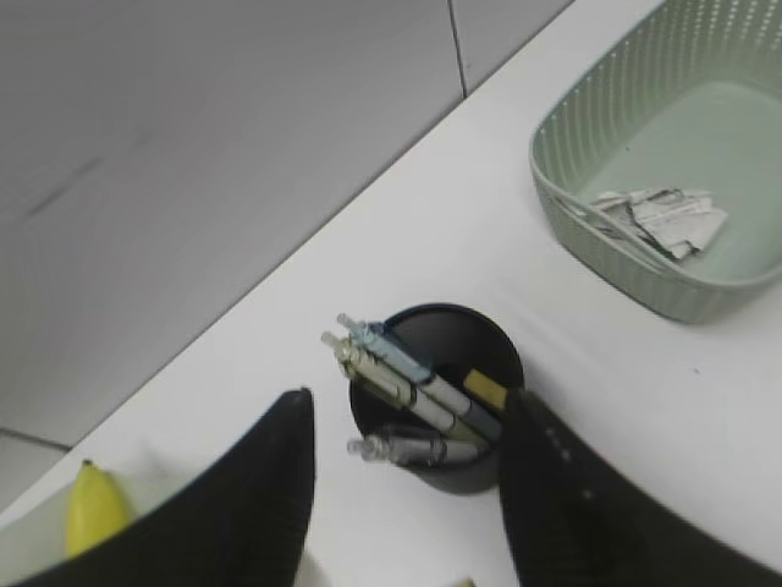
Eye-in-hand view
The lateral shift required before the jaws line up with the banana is six inches to the left.
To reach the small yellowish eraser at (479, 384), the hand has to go right.
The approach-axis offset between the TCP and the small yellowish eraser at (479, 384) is seven inches.
